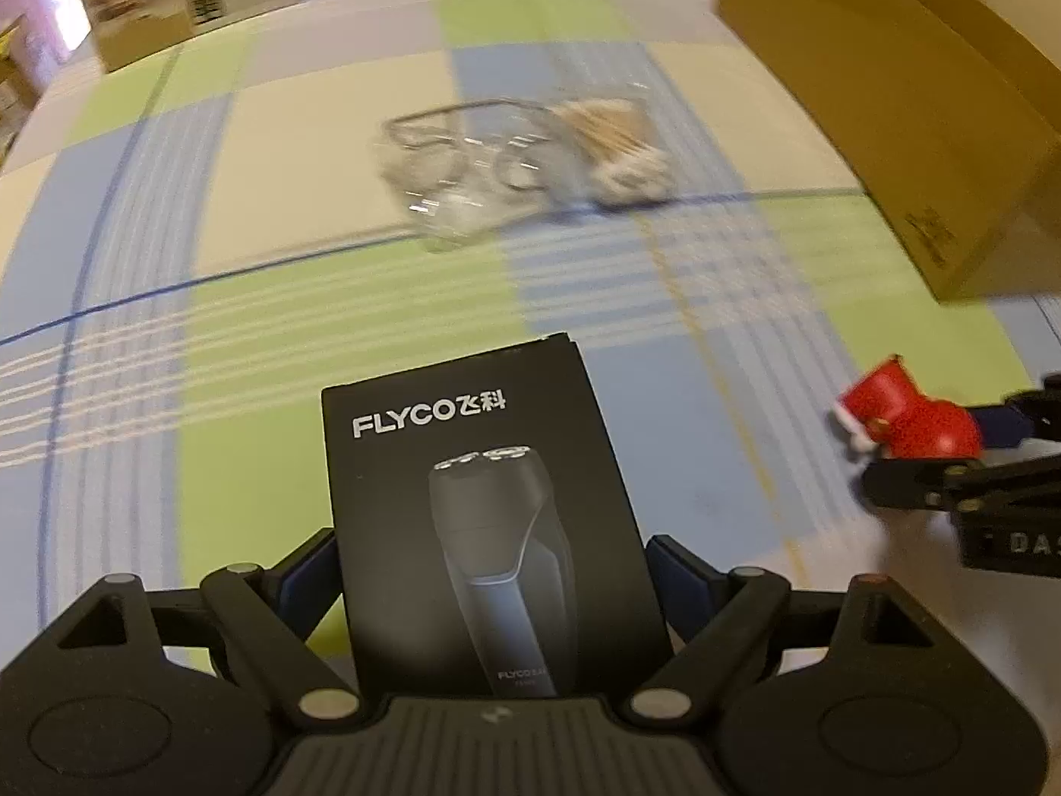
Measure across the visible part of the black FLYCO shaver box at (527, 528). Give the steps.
Real span ≈ 7.1 cm
Opposite edges: (341, 572), (629, 505)
Span in pixels = √((629 - 341)² + (572 - 505)²) = 296 px
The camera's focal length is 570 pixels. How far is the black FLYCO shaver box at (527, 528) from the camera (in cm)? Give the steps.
Depth = focal length × real span / span in pixels = 570 × 7.1 / 296 = 13.7 cm
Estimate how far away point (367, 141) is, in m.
0.281
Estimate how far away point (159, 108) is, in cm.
30.5
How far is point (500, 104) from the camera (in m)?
0.298
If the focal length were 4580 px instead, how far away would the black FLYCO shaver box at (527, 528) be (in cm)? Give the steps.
Depth = focal length × real span / span in pixels = 4580 × 7.1 / 296 = 109.9 cm
